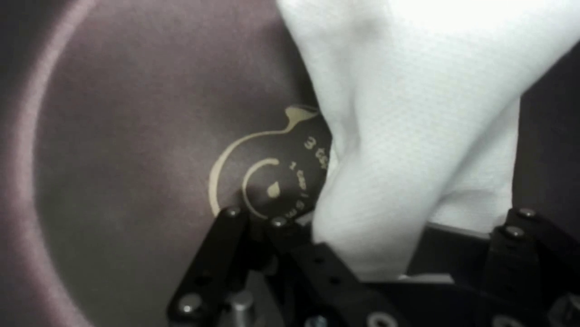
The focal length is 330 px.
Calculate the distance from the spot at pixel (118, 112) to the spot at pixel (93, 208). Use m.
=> I get 0.049 metres.
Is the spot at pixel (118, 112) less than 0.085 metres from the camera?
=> no
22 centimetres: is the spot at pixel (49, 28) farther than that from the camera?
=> no
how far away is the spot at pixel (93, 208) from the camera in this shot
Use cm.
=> Roughly 16.4 centimetres from the viewpoint.
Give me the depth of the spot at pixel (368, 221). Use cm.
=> It's roughly 11.1 centimetres from the lens.
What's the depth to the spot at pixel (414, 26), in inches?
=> About 3.8 inches.
